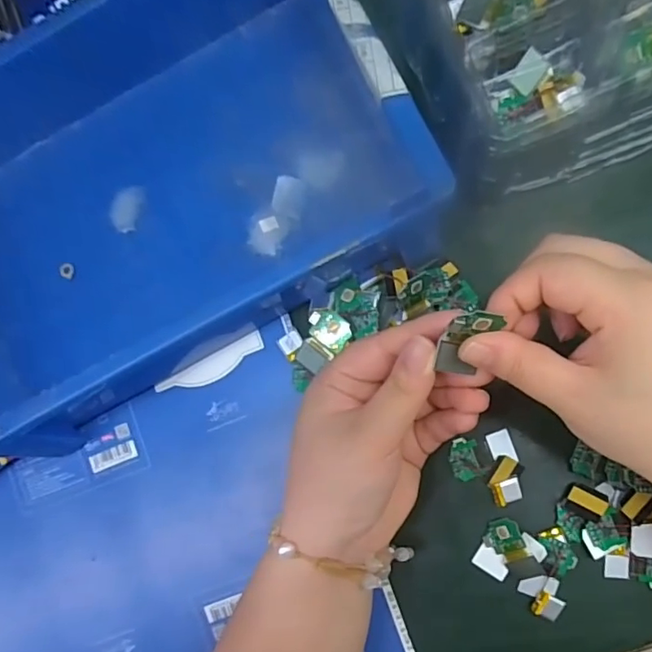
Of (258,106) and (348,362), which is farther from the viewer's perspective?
(258,106)

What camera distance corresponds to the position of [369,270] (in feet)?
1.114

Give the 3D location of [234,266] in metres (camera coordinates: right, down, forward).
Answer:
(-0.051, -0.031, 0.357)

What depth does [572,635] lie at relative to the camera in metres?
0.272

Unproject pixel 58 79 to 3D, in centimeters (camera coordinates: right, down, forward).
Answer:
(-15.7, -14.2, 39.6)

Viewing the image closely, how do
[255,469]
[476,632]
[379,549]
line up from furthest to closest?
1. [255,469]
2. [476,632]
3. [379,549]

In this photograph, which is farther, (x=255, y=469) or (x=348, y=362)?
(x=255, y=469)

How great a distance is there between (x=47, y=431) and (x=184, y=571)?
0.118 meters

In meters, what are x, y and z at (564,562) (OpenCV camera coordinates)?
(0.139, 0.138, 0.279)

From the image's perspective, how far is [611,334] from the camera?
20.2 centimetres

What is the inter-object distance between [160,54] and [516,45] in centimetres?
22.6

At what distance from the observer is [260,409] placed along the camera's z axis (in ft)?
1.163

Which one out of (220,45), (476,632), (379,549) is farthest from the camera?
(220,45)

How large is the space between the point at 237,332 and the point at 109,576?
176mm

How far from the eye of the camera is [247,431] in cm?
35.5

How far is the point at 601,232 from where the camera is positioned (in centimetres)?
32.6

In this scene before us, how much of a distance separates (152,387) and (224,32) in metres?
0.233

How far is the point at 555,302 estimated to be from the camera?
0.709 ft

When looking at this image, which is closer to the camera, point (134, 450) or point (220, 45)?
point (134, 450)

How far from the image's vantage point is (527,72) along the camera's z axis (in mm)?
305

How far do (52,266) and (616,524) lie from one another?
0.385 meters

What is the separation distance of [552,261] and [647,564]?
0.196 m

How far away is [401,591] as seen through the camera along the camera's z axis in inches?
11.98
